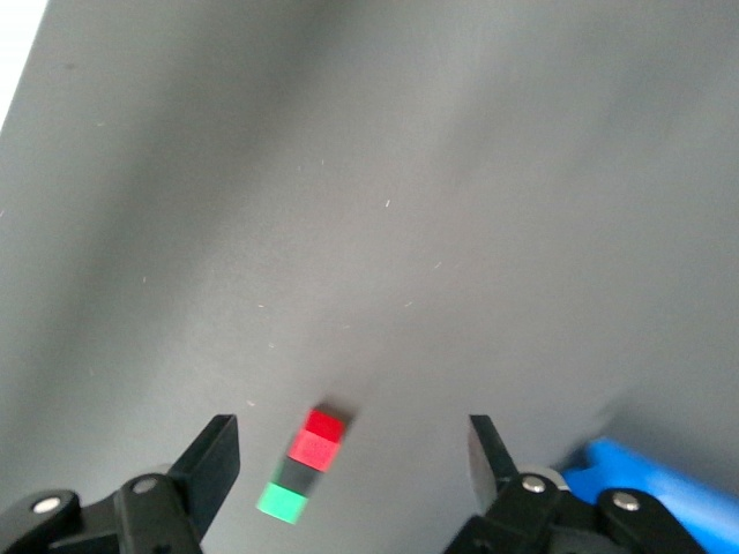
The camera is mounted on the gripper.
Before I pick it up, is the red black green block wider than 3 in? No.
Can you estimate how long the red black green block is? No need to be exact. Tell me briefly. My estimate is 4 in.
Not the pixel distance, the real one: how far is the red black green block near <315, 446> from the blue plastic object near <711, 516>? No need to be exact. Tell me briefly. It's about 13 in.
